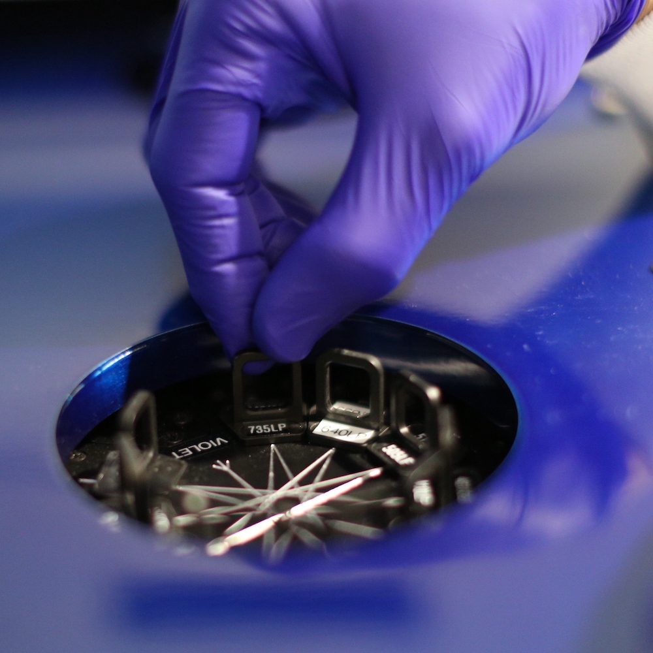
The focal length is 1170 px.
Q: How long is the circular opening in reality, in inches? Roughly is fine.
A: 5 inches
